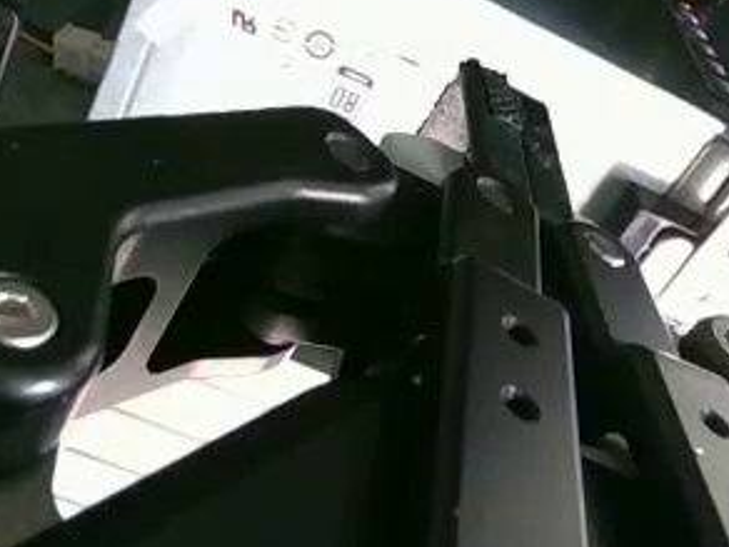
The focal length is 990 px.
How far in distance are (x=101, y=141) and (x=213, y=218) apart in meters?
0.013

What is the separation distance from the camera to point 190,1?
0.692 ft

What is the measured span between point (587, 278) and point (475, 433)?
40 millimetres

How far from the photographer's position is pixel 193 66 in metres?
0.220

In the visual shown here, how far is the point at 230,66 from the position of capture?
21.9 cm

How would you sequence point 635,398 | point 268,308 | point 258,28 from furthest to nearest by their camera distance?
point 258,28, point 268,308, point 635,398

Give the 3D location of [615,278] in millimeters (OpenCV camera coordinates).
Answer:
(29, 0, 114)

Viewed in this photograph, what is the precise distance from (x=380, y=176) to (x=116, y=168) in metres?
0.030

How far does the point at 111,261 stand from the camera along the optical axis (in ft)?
0.271

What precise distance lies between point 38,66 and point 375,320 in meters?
0.202

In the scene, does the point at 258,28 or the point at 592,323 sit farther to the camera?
the point at 258,28

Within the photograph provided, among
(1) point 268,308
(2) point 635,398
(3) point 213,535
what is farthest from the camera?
(1) point 268,308

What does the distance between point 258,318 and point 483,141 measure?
0.042m

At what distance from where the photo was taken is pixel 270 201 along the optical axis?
0.100 metres

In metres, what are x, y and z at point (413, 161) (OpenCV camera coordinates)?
(0.006, -0.015, 0.126)

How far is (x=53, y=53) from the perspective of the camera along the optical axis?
28.8 cm

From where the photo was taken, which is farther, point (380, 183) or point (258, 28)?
point (258, 28)

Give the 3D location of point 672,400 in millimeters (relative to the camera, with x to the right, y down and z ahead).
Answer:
(29, 12, 91)

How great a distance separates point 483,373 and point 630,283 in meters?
0.039

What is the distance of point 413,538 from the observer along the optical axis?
7.1cm

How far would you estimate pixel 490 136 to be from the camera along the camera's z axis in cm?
13.6

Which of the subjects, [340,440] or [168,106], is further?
[168,106]

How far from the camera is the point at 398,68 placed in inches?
8.50
